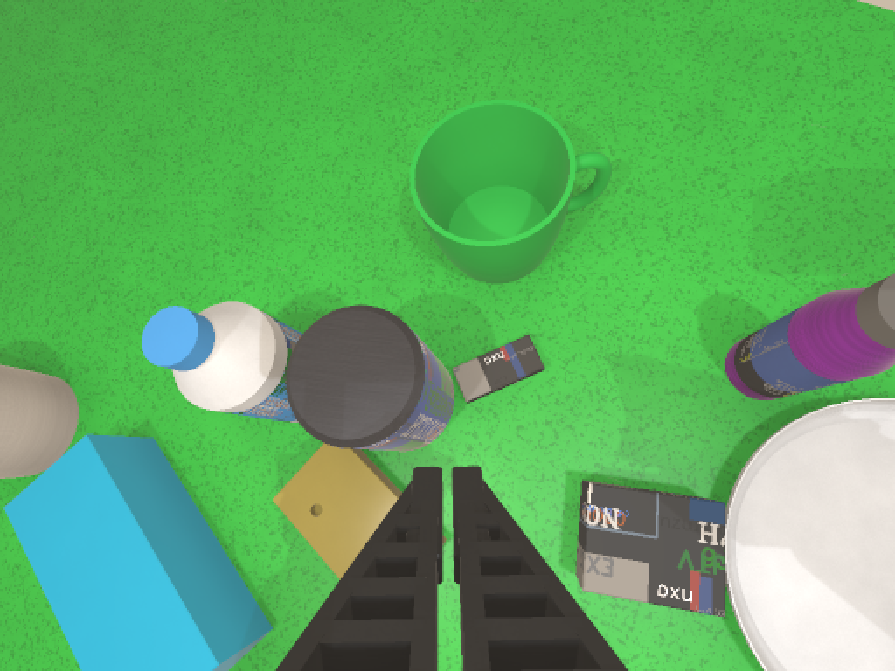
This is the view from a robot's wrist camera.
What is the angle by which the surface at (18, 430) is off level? 89 deg
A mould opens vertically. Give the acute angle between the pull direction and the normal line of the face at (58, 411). 87 deg
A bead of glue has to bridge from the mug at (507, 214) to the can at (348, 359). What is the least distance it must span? 5.7 centimeters
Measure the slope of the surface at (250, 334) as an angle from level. 56 deg
